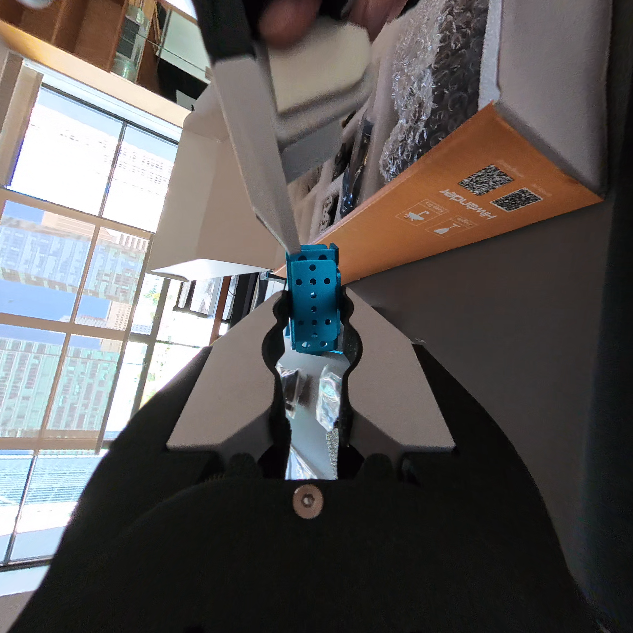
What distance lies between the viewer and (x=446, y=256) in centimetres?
20.7

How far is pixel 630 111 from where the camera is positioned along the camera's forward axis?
117 millimetres

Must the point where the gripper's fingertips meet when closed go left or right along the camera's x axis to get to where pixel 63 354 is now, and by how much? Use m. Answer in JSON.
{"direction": "left", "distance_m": 2.679}

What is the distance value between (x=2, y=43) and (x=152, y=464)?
433.5 cm

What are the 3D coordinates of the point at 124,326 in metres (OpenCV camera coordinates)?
(-2.207, 0.119, 3.047)

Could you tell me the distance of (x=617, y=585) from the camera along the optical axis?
0.090 m

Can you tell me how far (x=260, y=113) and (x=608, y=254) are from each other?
152 millimetres

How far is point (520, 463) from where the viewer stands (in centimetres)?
6.0

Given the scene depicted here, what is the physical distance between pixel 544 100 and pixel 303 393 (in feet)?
1.177

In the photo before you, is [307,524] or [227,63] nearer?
[307,524]

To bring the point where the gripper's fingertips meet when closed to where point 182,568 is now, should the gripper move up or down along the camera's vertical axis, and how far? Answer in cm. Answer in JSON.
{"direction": "down", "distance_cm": 5.5}

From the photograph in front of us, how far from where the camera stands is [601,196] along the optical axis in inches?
4.94

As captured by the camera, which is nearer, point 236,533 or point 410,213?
point 236,533

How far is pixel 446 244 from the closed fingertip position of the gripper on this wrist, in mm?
111

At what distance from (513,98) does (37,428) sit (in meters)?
4.130

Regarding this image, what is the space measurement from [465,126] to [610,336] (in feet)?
0.327

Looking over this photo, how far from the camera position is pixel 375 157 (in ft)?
0.677

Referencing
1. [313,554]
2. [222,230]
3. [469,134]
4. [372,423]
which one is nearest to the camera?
[313,554]

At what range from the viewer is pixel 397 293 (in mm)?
249

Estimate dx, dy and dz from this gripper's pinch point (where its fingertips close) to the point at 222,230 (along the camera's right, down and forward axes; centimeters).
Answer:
(-17.2, -14.4, 33.5)

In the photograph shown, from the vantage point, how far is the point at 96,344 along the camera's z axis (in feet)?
9.631

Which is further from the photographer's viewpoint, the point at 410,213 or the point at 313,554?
the point at 410,213

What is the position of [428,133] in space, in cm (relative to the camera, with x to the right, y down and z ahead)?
(6.6, -10.8, 15.7)

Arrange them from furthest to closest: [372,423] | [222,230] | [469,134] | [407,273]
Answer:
[222,230] → [407,273] → [469,134] → [372,423]

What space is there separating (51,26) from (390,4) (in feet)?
13.945

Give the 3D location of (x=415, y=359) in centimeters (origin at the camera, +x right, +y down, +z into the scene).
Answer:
(3.3, 1.4, 8.8)

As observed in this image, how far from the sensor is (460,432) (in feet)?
0.216
